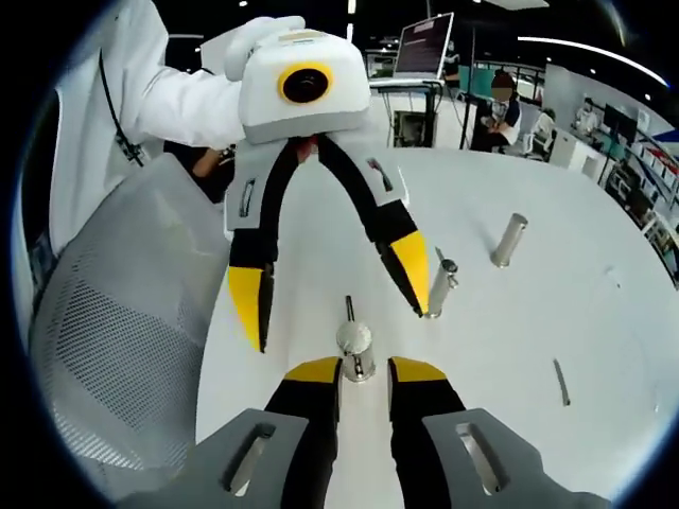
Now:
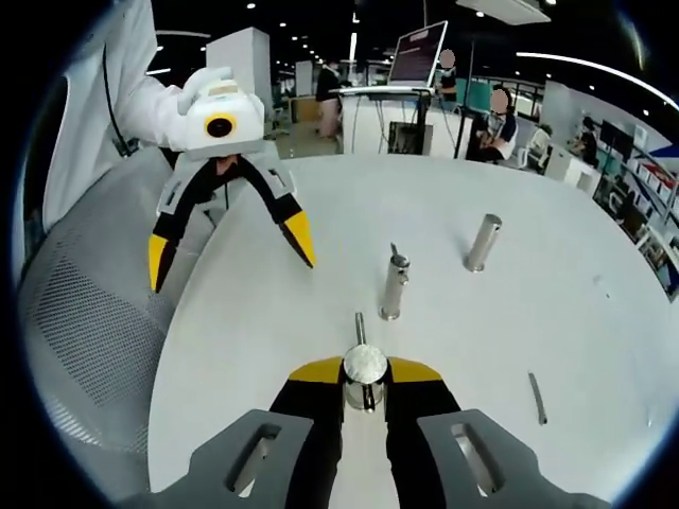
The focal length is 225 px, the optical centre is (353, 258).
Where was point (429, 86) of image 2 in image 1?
[439, 78]
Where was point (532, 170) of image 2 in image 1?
[537, 155]
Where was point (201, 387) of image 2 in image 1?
[252, 400]
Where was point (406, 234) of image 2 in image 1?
[436, 232]
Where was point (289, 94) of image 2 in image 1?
hidden
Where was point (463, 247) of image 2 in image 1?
[489, 244]
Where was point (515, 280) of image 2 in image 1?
[536, 273]
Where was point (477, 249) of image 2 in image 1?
[504, 246]
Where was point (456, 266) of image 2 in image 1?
[484, 262]
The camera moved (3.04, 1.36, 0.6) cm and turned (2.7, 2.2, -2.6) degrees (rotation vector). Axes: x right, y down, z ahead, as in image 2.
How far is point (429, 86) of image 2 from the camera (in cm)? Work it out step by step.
Match in image 1: (439, 78)
Lens distortion: too large to triangulate
Depth ~ 45.8 cm
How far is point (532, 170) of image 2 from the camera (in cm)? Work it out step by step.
Match in image 1: (537, 155)
Lens distortion: too large to triangulate
Depth ~ 237.3 cm
